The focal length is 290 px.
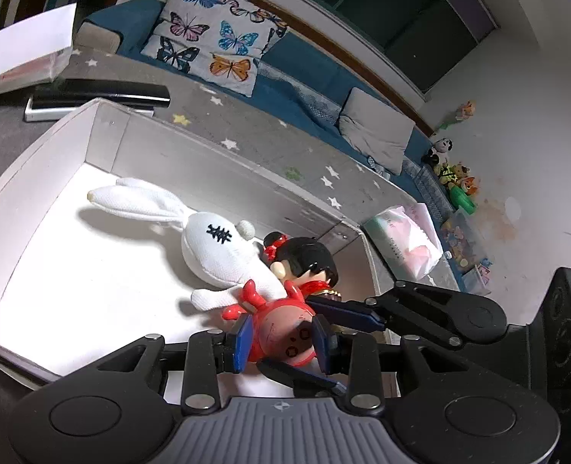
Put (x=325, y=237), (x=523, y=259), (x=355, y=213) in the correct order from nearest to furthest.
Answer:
(x=325, y=237), (x=355, y=213), (x=523, y=259)

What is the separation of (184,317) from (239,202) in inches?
4.40

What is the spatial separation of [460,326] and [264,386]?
0.15 metres

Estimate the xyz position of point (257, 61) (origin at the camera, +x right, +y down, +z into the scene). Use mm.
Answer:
(-147, -929, 1330)

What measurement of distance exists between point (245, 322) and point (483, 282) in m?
2.04

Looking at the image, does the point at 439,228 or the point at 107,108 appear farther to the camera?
the point at 439,228

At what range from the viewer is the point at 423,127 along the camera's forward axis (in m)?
2.48

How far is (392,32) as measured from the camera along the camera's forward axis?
2.08m

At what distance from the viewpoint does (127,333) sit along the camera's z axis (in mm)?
159

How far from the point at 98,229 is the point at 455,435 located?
23.7 cm

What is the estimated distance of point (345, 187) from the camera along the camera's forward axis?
1.642 feet

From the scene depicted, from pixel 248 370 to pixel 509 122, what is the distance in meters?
2.71

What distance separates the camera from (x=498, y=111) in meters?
1.83

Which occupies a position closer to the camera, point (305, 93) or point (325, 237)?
point (325, 237)

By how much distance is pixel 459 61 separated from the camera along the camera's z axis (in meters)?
2.24

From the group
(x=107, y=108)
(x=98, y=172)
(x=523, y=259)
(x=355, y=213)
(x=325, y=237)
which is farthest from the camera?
(x=523, y=259)

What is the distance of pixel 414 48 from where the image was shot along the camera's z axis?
2.19m

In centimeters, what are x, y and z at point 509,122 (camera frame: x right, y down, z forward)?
(192.4, -99.0, 173.5)

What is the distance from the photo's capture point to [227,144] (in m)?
0.36

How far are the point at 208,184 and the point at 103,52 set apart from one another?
14.51 inches

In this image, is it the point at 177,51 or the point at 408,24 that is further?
the point at 408,24

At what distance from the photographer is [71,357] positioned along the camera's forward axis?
0.12 m

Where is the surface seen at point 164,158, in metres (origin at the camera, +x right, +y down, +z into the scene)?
(-0.100, -0.063, 0.215)
